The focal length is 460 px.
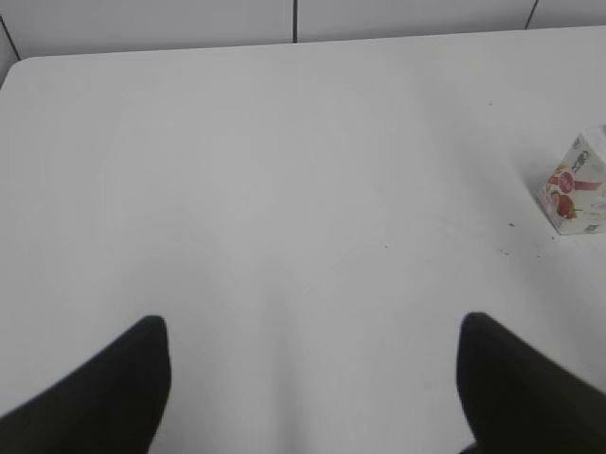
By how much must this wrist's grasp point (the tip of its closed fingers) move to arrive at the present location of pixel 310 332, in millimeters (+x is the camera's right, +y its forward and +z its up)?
(3, 240, -58)

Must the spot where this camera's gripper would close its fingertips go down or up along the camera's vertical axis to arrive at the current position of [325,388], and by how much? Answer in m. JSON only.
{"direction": "down", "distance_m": 0.090}

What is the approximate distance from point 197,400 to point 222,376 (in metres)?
0.023

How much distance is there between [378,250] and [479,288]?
0.089 metres

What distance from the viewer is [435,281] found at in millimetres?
393

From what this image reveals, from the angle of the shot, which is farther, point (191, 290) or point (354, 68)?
point (354, 68)

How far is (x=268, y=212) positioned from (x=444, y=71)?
13.39 inches

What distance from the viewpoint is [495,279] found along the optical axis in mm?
395

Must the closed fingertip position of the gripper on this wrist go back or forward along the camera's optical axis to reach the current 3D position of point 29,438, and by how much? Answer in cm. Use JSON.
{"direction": "back", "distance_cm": 5.0}

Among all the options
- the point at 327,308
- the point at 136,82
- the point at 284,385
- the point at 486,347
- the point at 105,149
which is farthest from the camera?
the point at 136,82

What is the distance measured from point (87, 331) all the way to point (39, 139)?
0.859 ft

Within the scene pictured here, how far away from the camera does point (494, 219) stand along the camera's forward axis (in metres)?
0.442

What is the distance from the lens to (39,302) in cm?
37.5

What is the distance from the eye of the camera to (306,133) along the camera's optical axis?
52.8 centimetres

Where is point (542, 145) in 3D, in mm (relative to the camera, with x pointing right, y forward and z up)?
(264, 519, 73)

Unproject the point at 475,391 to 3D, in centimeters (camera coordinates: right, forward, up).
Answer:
(4.0, 10.8, -4.2)

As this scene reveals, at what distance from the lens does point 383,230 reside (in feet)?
1.415

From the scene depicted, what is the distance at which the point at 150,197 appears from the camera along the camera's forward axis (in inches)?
17.97

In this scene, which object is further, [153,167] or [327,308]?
[153,167]

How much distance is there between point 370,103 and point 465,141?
0.122 m

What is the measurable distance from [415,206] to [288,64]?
291mm

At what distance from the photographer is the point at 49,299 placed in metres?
0.377

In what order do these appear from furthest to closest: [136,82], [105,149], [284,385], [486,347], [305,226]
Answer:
1. [136,82]
2. [105,149]
3. [305,226]
4. [284,385]
5. [486,347]

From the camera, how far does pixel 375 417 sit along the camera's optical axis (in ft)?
1.042

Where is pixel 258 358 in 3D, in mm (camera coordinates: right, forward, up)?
(-33, 345, -109)

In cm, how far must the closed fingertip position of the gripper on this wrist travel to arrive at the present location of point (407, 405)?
23.6

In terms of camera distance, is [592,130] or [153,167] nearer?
[592,130]
